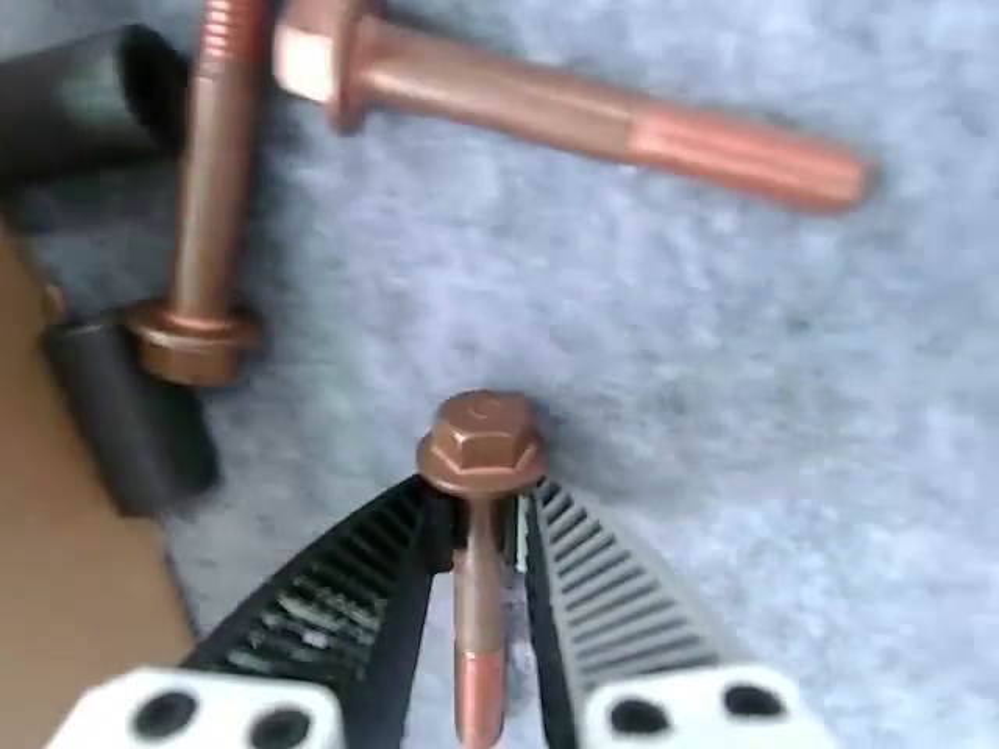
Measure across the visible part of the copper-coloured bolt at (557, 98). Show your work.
Physical size ≈ 7.0 cm
Edges: (275, 53), (824, 142)
Size in pixels = √((824 - 275)² + (142 - 53)²) = 556 px
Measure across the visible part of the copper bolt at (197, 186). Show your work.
Physical size ≈ 4.8 cm
Edges: (193, 384), (200, 44)
Size in pixels = √((200 - 193)² + (384 - 44)²) = 340 px
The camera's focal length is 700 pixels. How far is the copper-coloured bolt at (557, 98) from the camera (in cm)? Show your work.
Distance = focal length × physical size / size in pixels = 700 × 7.0 / 556 = 8.8 cm
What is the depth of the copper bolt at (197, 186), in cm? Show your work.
Distance = focal length × physical size / size in pixels = 700 × 4.8 / 340 = 9.9 cm
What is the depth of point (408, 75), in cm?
9.0
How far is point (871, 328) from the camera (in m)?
0.10
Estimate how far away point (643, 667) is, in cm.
8.1
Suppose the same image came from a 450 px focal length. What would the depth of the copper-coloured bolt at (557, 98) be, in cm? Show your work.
Distance = focal length × physical size / size in pixels = 450 × 7.0 / 556 = 5.7 cm
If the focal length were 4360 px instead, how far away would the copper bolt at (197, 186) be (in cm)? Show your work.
Distance = focal length × physical size / size in pixels = 4360 × 4.8 / 340 = 61.6 cm
